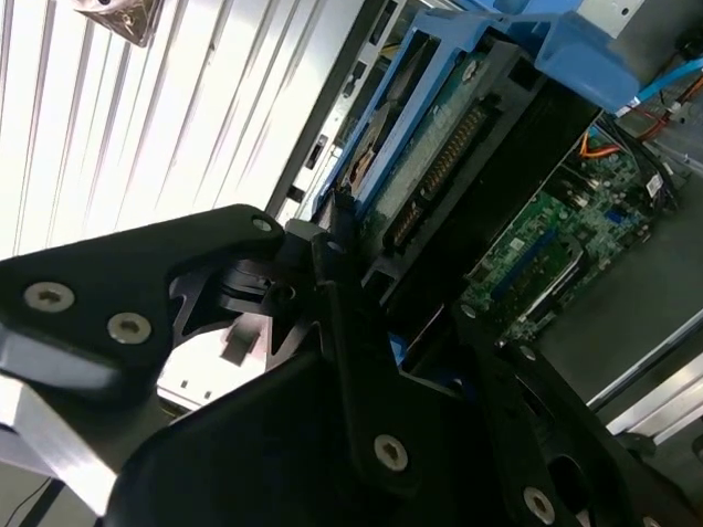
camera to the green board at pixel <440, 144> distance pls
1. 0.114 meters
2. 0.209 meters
1

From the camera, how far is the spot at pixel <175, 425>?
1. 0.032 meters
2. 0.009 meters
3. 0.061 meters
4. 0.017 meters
3

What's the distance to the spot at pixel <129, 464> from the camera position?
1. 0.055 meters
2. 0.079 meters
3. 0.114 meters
1

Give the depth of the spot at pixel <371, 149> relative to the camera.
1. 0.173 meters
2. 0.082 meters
1

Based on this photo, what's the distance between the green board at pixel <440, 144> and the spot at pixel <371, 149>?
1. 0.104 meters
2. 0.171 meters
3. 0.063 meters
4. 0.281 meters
3

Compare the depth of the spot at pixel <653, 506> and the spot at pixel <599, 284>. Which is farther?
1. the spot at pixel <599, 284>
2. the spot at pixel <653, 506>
1

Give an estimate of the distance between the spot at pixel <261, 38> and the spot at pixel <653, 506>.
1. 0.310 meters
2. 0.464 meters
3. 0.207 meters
2

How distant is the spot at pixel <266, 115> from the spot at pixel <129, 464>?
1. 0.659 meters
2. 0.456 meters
2

